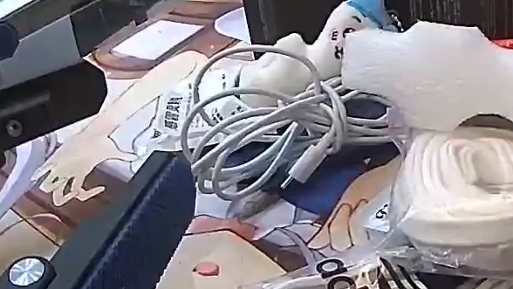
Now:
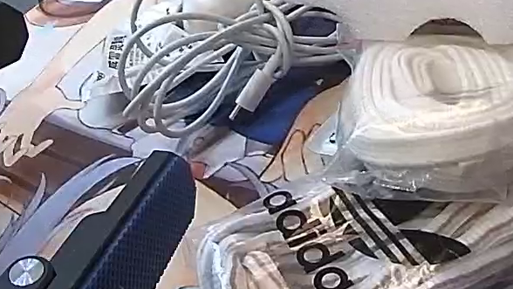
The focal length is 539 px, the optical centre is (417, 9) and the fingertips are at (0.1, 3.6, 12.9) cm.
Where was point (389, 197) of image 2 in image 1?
[432, 271]
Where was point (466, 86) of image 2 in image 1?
[507, 178]
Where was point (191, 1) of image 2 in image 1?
[250, 73]
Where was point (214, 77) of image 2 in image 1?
[269, 147]
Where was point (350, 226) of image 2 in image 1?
out of view
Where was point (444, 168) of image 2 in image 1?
[485, 249]
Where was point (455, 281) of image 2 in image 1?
out of view
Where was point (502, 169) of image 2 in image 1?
out of view
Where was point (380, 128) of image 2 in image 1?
[431, 211]
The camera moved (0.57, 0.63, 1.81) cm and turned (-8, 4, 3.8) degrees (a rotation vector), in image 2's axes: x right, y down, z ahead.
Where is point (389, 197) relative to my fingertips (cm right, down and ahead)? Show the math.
Same point in image 1: (432, 271)
Lens distortion: too large to triangulate
Depth by eye ~ 13.4 cm
Right of the camera ~ -0.7 cm
Down from the camera ~ 4.9 cm
From the fingertips = (right, down, depth) - fingertips = (-0.7, 4.9, 13.4) - (0.1, 3.6, 12.9) = (-0.8, 1.3, 0.5) cm
If I closed now, would that point be between the fingertips? maybe
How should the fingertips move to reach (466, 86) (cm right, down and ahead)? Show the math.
Same point in image 1: (507, 178)
Lens distortion: small
With the camera's turn undone = (507, 178) rotated by (8, -4, -3.8) degrees = (475, 92)
Parallax in x = 475 - 466 = 9 px, too small to triangulate
Depth by eye ~ 14.8 cm
Right of the camera = (x - centre x) * depth / focal length = (466 - 417) * 14.8 / 539 = 1.3 cm
Down from the camera = (y - centre y) * depth / focal length = (86 - 9) * 14.8 / 539 = 2.1 cm
From the fingertips = (right, down, depth) - fingertips = (1.3, 2.1, 14.8) - (0.1, 3.6, 12.9) = (1.2, -1.5, 1.9) cm
If I closed now, would that point be between the fingertips? no
